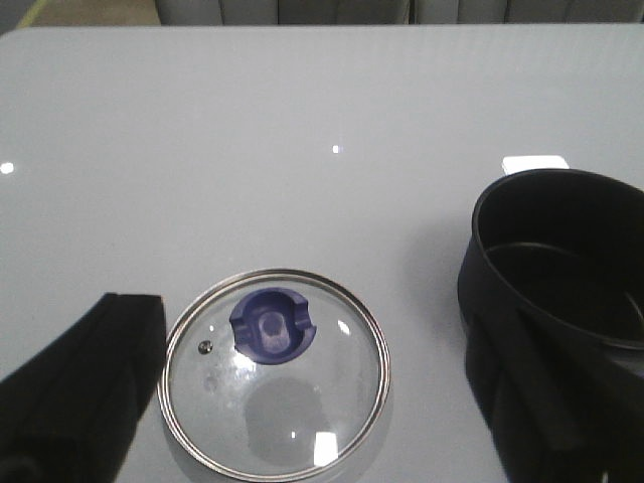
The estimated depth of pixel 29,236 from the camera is 468 millimetres.
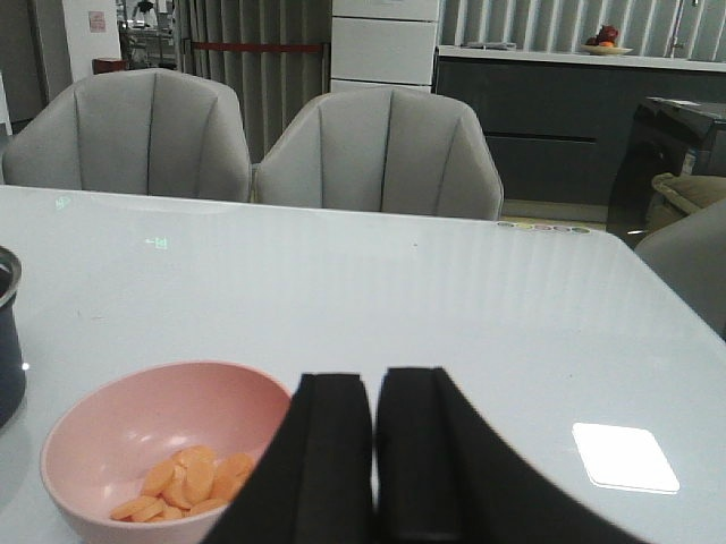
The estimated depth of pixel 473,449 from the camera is 85 millimetres.
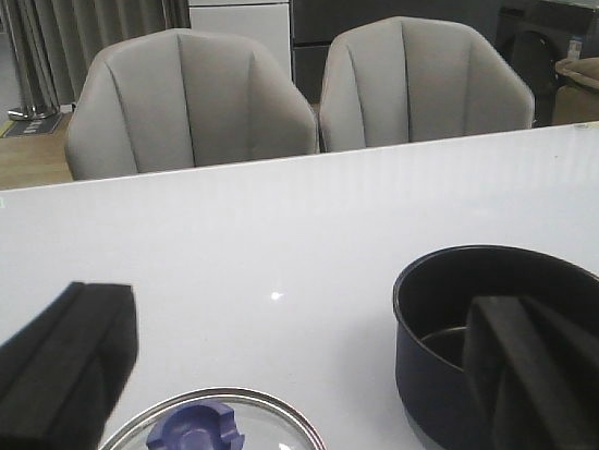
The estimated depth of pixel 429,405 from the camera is 384 millimetres.
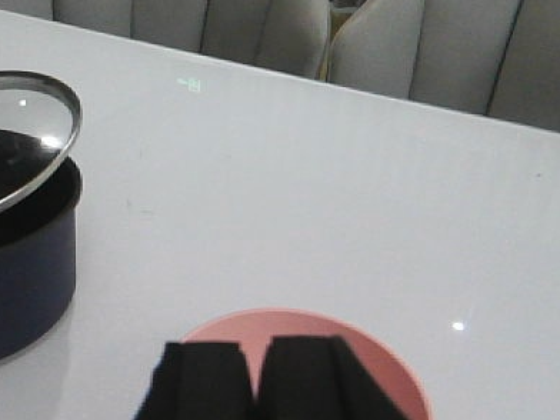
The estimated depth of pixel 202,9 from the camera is 1216 millimetres.
